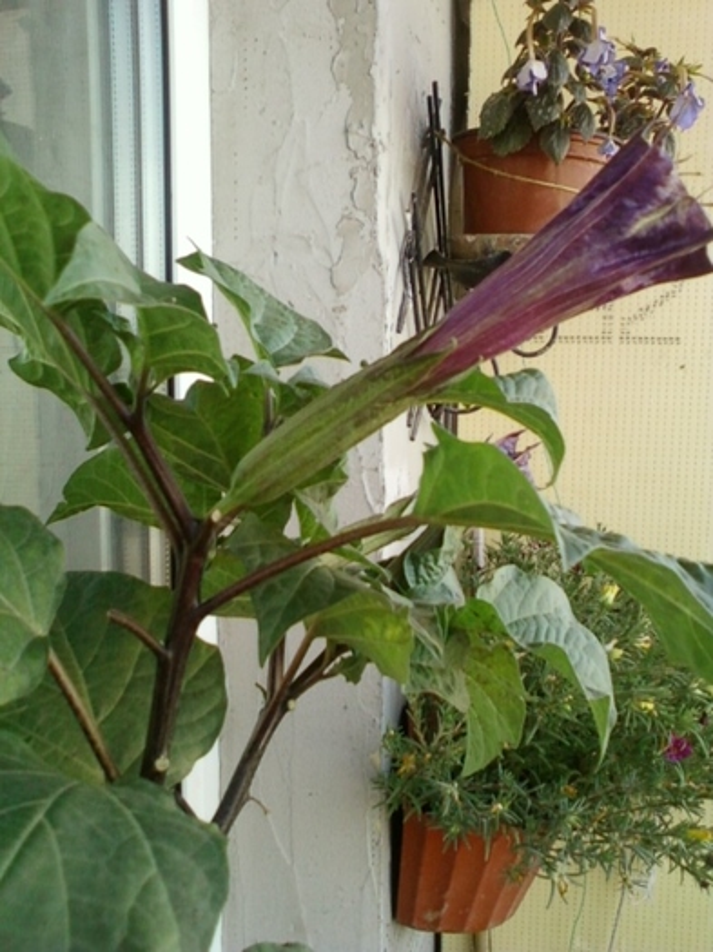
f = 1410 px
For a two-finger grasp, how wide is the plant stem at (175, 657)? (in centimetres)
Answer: 0.8 centimetres
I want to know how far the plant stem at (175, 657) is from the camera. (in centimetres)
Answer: 45.2 centimetres
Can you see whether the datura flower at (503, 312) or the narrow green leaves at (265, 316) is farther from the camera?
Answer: the narrow green leaves
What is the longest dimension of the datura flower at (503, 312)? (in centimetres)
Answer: 17.0 centimetres
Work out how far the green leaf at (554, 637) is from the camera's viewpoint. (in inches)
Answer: 19.1 inches
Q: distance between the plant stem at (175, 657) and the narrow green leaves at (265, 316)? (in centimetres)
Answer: 13.2 centimetres
